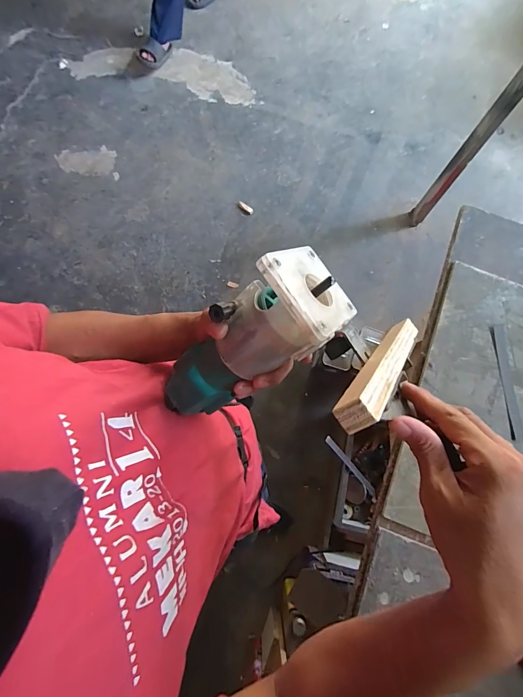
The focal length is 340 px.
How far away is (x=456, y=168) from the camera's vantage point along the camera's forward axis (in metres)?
1.222

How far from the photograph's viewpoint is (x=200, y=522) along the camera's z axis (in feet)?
1.126

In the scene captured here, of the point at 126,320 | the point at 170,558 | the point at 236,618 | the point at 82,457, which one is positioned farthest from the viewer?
the point at 236,618

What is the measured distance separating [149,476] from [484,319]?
0.675 meters

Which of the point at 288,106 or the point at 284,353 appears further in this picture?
the point at 288,106

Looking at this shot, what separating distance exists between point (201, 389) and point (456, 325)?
1.815ft

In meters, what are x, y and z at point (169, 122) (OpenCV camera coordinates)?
(-0.485, -1.195, 1.714)

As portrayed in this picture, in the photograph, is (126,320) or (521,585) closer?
(521,585)

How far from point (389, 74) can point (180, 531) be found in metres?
2.306

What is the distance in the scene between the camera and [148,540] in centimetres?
26.2

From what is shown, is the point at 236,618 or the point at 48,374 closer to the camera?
the point at 48,374

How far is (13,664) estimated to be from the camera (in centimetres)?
17.7

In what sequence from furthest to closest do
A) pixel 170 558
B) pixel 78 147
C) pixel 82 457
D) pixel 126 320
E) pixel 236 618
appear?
1. pixel 78 147
2. pixel 236 618
3. pixel 126 320
4. pixel 170 558
5. pixel 82 457

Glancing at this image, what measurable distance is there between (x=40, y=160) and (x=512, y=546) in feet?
7.088

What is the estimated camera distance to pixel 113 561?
0.234 metres

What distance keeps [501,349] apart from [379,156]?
141.1 centimetres

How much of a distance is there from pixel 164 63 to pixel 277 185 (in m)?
0.979

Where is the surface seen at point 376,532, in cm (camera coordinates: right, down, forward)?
(20.2, 32.1, 61.4)

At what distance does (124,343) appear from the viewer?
42.0 centimetres

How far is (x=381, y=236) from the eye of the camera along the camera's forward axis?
159.3 cm

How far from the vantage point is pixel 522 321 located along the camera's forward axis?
671 mm

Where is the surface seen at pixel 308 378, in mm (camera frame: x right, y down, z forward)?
(205, 123, 1462)

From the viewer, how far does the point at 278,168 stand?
1636mm
